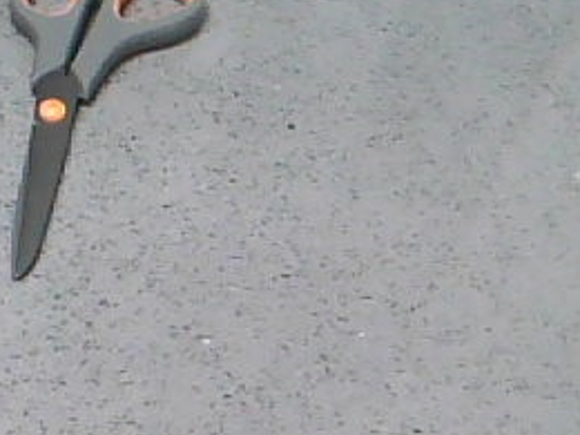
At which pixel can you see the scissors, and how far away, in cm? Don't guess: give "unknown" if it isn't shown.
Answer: 72,65, 42.3 cm
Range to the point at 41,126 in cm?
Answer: Seen from the camera, the point at 41,126 lies at a depth of 39.9 cm.
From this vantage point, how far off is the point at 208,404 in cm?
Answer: The picture puts the point at 208,404 at a depth of 33.3 cm.
